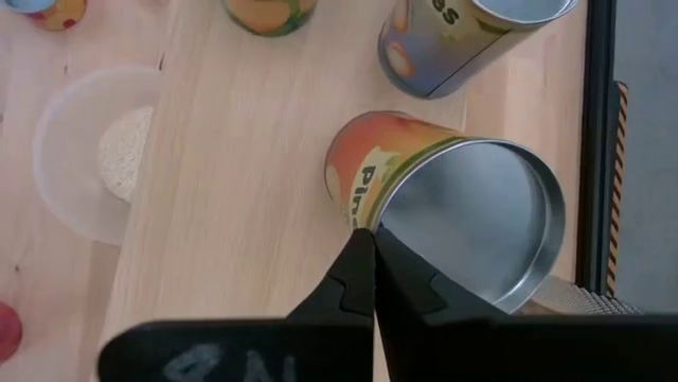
(1) What's the length of the vector from the point at (315, 274) to the point at (498, 158)? [centimetres]
Solution: 13.8 cm
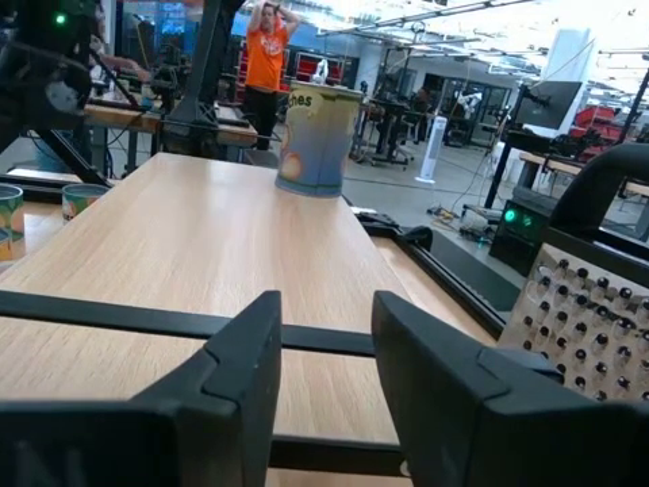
(2) What's the length of the vector from the point at (377, 144) to the point at (166, 342)? [centimetres]
Solution: 463.0 cm
